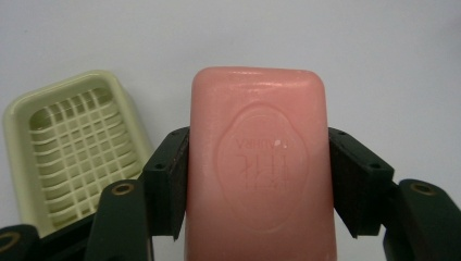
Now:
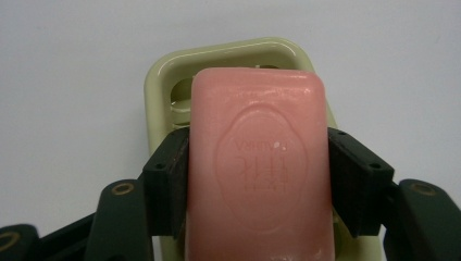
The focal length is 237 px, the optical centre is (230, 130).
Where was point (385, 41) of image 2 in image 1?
[196, 51]
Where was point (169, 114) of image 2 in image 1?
[26, 135]
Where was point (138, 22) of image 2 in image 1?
[11, 76]
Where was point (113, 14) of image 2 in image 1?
out of view
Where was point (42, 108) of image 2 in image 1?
out of view
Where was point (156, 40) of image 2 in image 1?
[26, 86]
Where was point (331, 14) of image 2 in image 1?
[157, 40]
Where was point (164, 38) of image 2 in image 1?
[33, 84]
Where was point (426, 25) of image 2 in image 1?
[225, 34]
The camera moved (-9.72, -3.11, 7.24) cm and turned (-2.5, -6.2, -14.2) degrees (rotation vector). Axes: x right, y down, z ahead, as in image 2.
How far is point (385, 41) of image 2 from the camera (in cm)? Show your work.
In image 1: (196, 51)
Lens distortion: small
Without the rotation = (196, 51) rotated by (2.5, 6.2, 14.2) degrees = (243, 37)
Parallax in x = 243 - 385 = -142 px
Pixels from centre = 243 - 230 = 13 px
Depth = (focal length * move right - pixels from centre * move ahead) / parallax = (237 * (-9.72) - 13 * 7.24) / (-142) = (-2303.64 - 94.12) / (-142) = -2397.76 / (-142) = 16.9 cm
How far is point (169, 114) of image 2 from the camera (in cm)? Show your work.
In image 1: (26, 135)
Lens distortion: small
Without the rotation = (26, 135) rotated by (2.5, 6.2, 14.2) degrees = (72, 81)
Parallax in x = 72 - 169 = -97 px
Pixels from centre = 72 - 230 = -158 px
Depth = (focal length * move right - pixels from centre * move ahead) / parallax = (237 * (-9.72) - (-158) * 7.24) / (-97) = (-2303.64 - (-1143.92)) / (-97) = -1159.72 / (-97) = 12.0 cm
